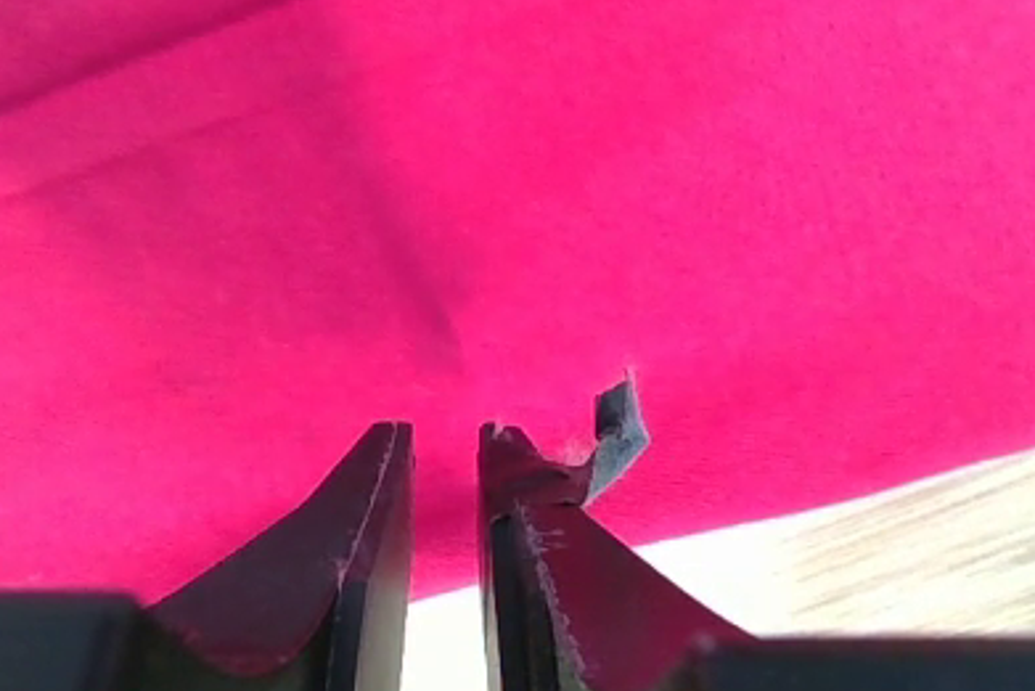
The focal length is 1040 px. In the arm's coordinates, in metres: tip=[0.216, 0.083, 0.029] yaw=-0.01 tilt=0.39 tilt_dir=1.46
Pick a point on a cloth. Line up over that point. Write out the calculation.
Cloth: at (144, 96)
Spot straight below the gripper: (439, 378)
Offset right in the picture ≈ -0.041 m
Offset up in the picture ≈ 0.047 m
Picture right, in the arm's axes = (cos(yaw), sin(yaw)) = (cos(-0.01), sin(-0.01)) = (1.000, -0.010)
Picture up, in the arm's axes = (-sin(yaw), cos(yaw)) = (0.010, 1.000)
Move = offset right * picture right + offset up * picture up = -0.041 * (1.000, -0.010) + 0.047 * (0.010, 1.000) = (-0.041, 0.047) m
Goal = tip + move = (0.216, 0.083) + (-0.041, 0.047) = (0.175, 0.130) m
Distance to move = sqrt((-0.041)^2 + 0.047^2) = 0.062 m
Lined up already (within 0.02 m)? 0.062 >= 0.02, so no
